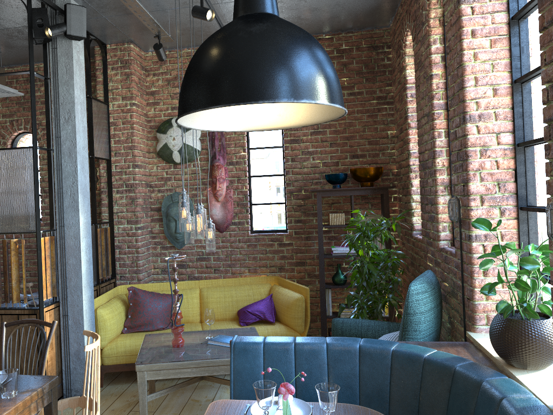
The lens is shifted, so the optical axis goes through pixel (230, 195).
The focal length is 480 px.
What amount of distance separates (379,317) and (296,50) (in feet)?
9.38

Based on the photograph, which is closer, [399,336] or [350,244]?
[399,336]

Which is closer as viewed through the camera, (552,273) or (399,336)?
(552,273)

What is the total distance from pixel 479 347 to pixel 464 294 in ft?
1.24

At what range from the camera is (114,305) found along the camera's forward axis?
4467 mm

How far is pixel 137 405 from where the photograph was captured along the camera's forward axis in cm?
380

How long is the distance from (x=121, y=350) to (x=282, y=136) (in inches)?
107

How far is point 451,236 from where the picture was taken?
3.32m

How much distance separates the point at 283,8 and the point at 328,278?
2740mm

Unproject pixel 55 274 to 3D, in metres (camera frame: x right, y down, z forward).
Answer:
(-1.44, 0.65, 3.92)

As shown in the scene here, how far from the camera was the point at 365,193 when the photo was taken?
4640mm

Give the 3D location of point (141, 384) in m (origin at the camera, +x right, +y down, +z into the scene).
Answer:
(-0.62, 1.31, 3.29)

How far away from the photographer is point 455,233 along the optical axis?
2891 mm

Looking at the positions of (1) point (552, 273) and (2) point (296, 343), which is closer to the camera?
(1) point (552, 273)

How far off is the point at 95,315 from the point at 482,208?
3.19 m

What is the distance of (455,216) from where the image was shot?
2756 mm

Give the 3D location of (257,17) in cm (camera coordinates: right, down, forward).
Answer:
(7, -51, 137)

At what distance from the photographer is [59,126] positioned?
12.9 feet

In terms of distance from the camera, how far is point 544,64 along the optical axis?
170 centimetres

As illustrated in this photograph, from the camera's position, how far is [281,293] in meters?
4.71

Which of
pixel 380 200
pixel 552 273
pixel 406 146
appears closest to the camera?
pixel 552 273

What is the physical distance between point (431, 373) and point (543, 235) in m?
0.90

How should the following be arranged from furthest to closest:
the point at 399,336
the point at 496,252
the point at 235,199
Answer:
the point at 235,199 > the point at 399,336 > the point at 496,252
